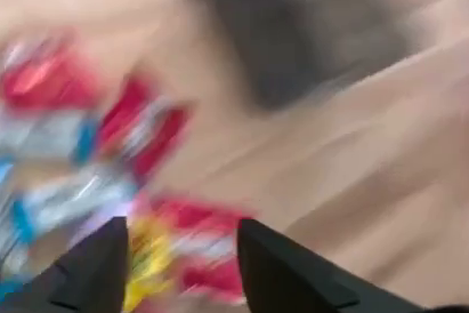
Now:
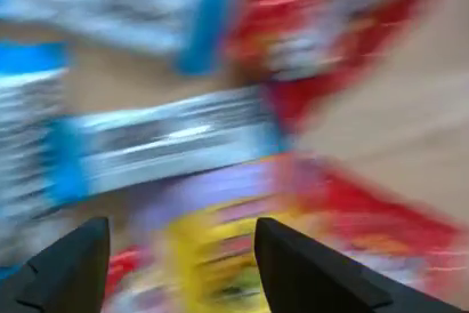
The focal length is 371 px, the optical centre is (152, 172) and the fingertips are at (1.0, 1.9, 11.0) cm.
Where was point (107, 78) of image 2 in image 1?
[38, 172]
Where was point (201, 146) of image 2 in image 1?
[96, 197]
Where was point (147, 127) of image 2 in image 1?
[65, 192]
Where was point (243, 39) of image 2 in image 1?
[106, 139]
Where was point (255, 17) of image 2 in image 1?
[109, 127]
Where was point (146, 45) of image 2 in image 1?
[56, 152]
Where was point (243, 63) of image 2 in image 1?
[108, 152]
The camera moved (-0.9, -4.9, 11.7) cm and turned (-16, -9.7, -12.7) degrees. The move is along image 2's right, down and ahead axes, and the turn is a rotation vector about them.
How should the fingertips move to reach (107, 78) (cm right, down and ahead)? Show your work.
Same point in image 1: (38, 172)
Lens distortion: small, but the parallax is too slight for a reliable depth
Estimated depth ≈ 14.3 cm
Right of the camera = (x - centre x) * depth / focal length = (107 - 152) * 14.3 / 371 = -1.7 cm
Down from the camera = (y - centre y) * depth / focal length = (78 - 172) * 14.3 / 371 = -3.6 cm
Offset = (right, down, depth) - fingertips = (-1.7, -3.6, 14.3) - (1.0, 1.9, 11.0) = (-2.7, -5.5, 3.3) cm
Between the fingers? no
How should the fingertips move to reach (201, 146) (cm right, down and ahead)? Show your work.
Same point in image 1: (96, 197)
Lens distortion: small
With the camera's turn undone = (96, 197) rotated by (16, 9.7, 12.7) degrees = (166, 87)
Disparity in y = 87 - 146 = -59 px
Pixels from centre = 87 - 172 = -85 px
Depth = (focal length * move down - pixels from centre * move ahead) / disparity = (371 * (-4.9) - (-85) * 11.7) / (-59) = (-1817.9 - (-994.5)) / (-59) = -823.4 / (-59) = 14.0 cm
Right of the camera = (x - centre x) * depth / focal length = (201 - 152) * 14.0 / 371 = 1.8 cm
Down from the camera = (y - centre y) * depth / focal length = (146 - 172) * 14.0 / 371 = -1.0 cm
Offset = (right, down, depth) - fingertips = (1.8, -1.0, 14.0) - (1.0, 1.9, 11.0) = (0.8, -2.9, 3.0) cm
Between the fingers? no
